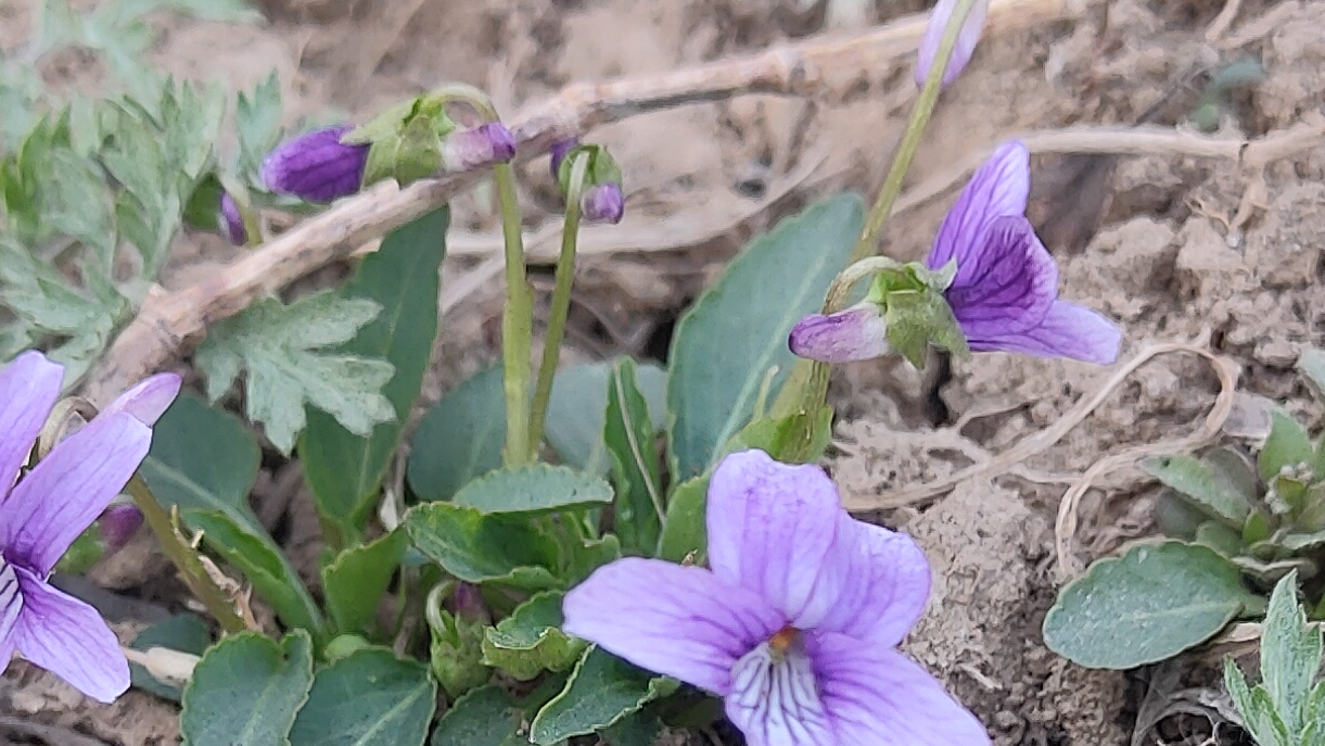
### How distant is the flower stem near (557, 305) from the green leaf near (397, 361)? No need to be exact.
0.02 m.

